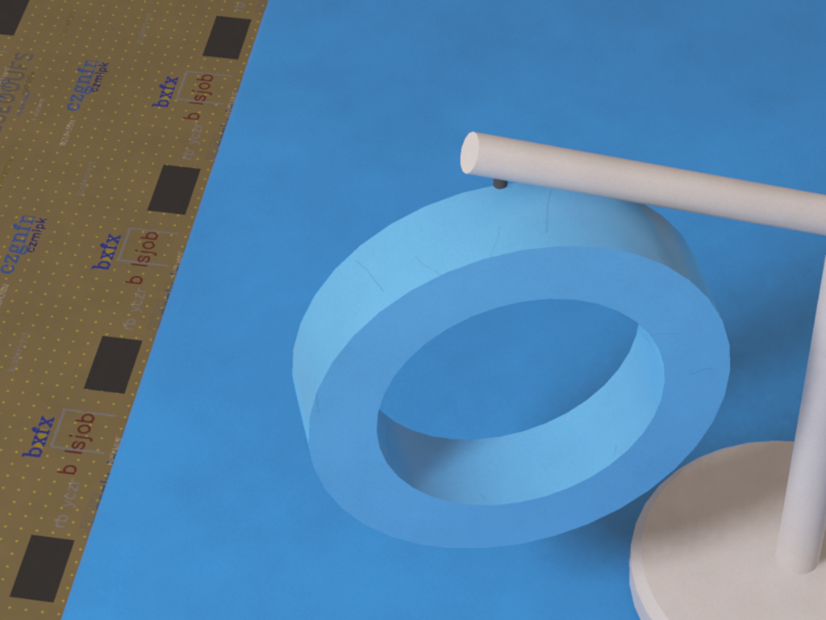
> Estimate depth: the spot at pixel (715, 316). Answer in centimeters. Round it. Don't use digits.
sixty-two centimetres
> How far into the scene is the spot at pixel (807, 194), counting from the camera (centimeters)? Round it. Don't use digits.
sixty-three centimetres
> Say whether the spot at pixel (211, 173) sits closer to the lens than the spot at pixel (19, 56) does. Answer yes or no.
yes
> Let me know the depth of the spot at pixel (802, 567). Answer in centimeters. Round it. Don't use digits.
seventy-three centimetres
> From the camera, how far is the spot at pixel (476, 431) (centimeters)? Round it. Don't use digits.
seventy-nine centimetres
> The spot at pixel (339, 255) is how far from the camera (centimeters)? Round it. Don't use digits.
eighty-five centimetres
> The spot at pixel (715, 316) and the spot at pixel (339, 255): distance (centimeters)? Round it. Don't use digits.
twenty-five centimetres
